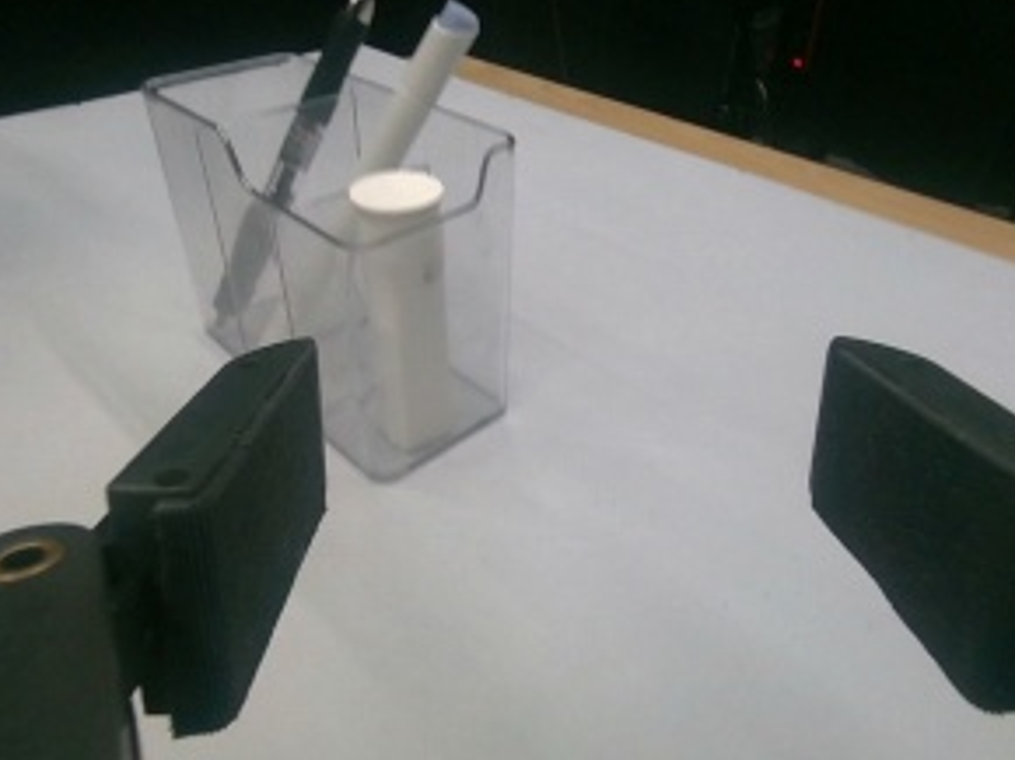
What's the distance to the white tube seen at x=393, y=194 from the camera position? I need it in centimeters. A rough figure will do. Approximately 21 centimeters.
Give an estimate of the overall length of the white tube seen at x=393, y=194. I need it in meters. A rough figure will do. 0.09 meters, roughly.
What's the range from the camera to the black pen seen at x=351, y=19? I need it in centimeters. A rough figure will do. 26 centimeters or so.
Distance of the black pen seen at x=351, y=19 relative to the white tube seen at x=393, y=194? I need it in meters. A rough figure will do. ~0.08 meters
